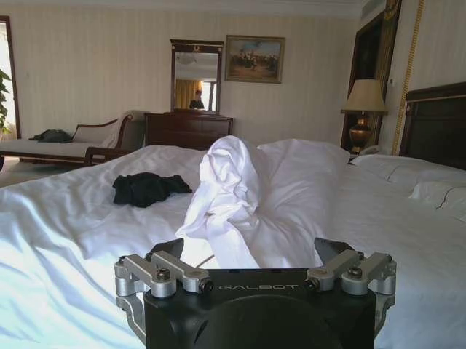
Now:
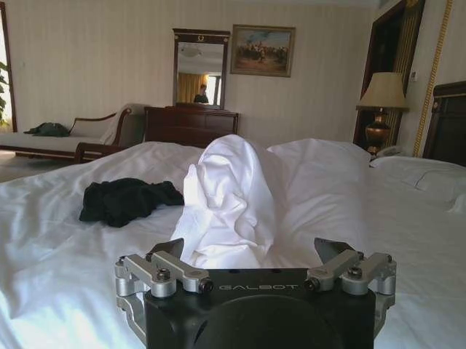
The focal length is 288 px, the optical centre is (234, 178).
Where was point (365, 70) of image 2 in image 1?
[351, 77]
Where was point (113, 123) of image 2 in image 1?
[115, 129]
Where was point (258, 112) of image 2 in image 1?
[252, 116]
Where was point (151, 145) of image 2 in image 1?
[154, 147]
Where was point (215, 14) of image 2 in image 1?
[209, 26]
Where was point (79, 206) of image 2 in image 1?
[111, 193]
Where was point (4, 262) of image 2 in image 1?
[70, 227]
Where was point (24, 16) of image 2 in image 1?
[28, 29]
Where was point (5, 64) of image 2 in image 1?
[8, 74]
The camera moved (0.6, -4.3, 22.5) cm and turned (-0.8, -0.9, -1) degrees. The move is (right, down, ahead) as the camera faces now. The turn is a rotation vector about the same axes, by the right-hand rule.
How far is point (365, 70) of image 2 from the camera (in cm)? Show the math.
Match in image 1: (351, 77)
Lens distortion: small
With the camera's turn undone = (351, 77) rotated by (0.8, 0.9, 1) degrees = (359, 74)
Shift in x = 359 − 365 = -6 px, too small to triangulate
Estimated depth ≈ 364.6 cm
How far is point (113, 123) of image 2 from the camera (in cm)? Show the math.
Match in image 1: (115, 129)
Lens distortion: small
With the camera's turn undone = (115, 129) rotated by (0.8, 0.9, 1) degrees = (121, 123)
Shift in x = 121 − 113 = 8 px, too small to triangulate
Estimated depth ≈ 344.0 cm
